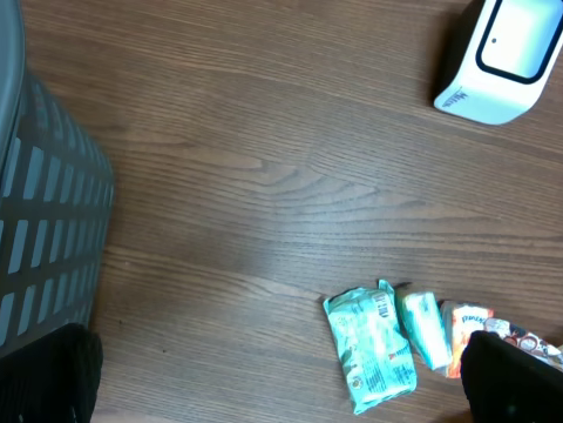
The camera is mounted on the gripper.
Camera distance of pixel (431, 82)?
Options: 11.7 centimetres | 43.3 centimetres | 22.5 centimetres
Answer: 43.3 centimetres
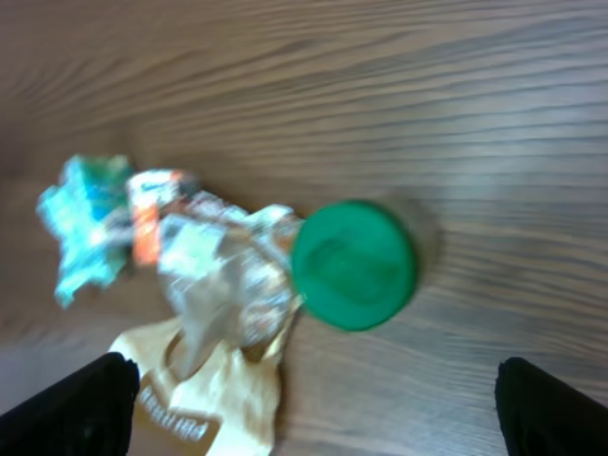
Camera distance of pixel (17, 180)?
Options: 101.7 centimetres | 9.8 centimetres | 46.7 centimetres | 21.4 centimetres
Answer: 46.7 centimetres
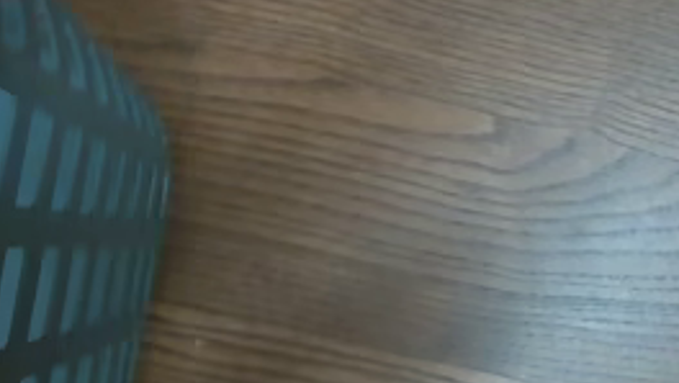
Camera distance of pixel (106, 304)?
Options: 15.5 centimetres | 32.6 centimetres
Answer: 32.6 centimetres
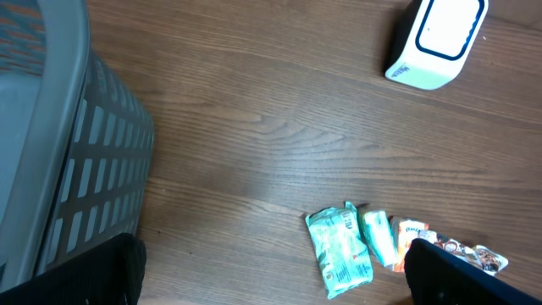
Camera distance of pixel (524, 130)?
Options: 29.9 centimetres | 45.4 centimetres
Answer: 45.4 centimetres
